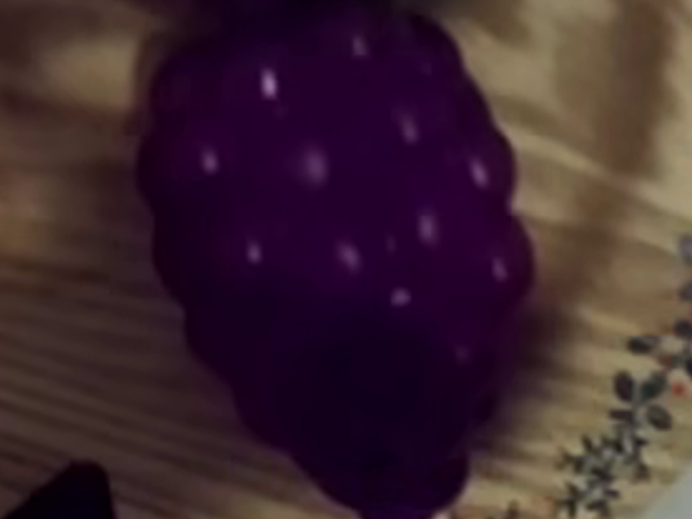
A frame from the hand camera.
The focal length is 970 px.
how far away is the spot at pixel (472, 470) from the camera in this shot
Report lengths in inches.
8.8 inches
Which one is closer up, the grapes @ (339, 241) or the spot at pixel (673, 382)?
the grapes @ (339, 241)
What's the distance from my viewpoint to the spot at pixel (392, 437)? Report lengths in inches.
7.1 inches
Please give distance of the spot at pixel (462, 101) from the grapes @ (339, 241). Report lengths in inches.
1.3 inches
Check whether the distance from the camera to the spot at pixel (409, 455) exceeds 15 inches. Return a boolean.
false
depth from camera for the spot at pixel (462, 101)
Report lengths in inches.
6.4 inches
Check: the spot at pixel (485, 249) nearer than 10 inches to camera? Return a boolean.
true
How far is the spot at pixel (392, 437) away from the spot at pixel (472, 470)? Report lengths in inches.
2.0 inches
